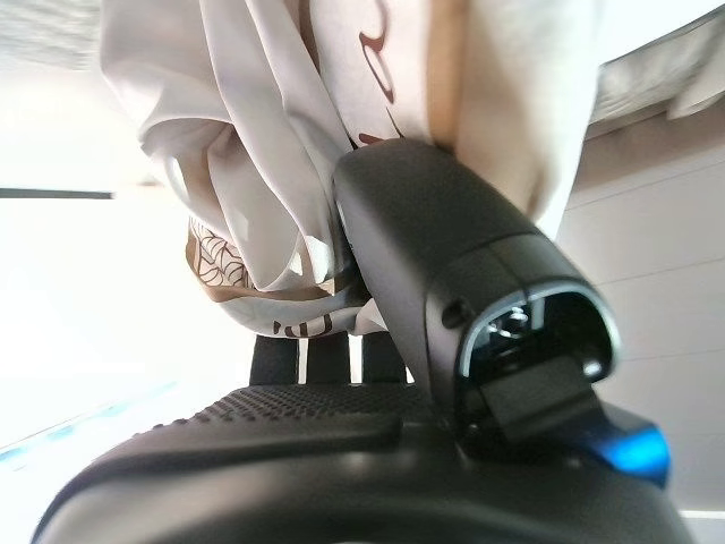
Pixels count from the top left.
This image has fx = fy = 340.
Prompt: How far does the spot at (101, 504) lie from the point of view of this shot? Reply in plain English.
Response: The spot at (101, 504) sits 45 mm from the camera.

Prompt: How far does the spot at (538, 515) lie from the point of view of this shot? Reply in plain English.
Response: The spot at (538, 515) sits 39 mm from the camera.

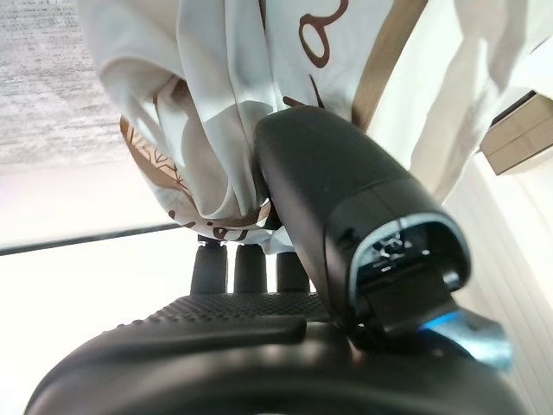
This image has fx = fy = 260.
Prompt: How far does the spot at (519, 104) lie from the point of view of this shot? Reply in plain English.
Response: The spot at (519, 104) sits 2125 mm from the camera.

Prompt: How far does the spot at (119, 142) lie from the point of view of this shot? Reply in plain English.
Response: The spot at (119, 142) sits 1265 mm from the camera.

